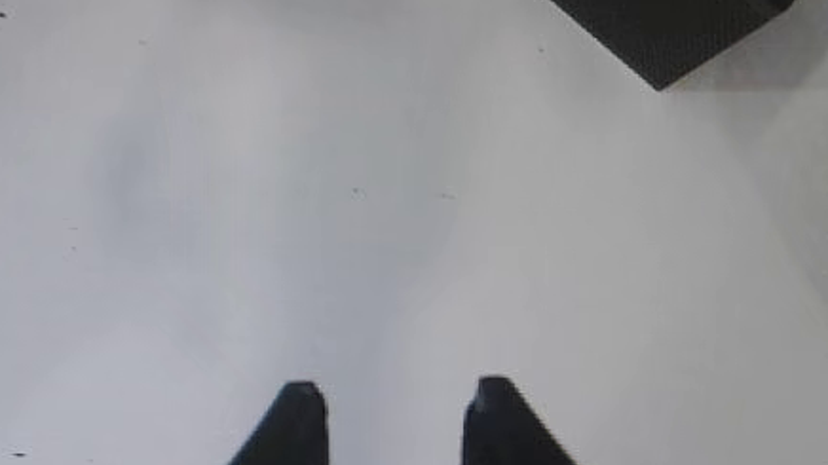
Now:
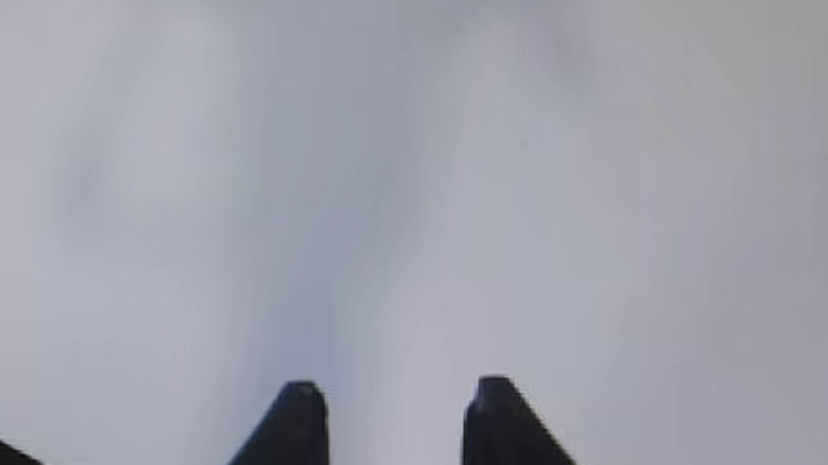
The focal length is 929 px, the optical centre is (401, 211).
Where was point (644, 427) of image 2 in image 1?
out of view
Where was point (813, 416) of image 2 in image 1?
out of view
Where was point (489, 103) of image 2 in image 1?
out of view
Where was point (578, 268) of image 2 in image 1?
out of view
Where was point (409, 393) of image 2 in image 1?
out of view
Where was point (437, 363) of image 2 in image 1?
out of view
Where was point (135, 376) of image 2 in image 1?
out of view
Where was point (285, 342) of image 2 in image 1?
out of view
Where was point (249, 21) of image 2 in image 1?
out of view
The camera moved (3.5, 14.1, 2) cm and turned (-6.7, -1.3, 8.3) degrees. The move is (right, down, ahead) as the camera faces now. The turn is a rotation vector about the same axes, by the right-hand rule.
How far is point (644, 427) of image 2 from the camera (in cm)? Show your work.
In image 1: out of view, so can't triangulate
Estimated depth ≈ 35.8 cm
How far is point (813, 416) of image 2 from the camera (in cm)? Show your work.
In image 1: out of view, so can't triangulate
Estimated depth ≈ 36.0 cm
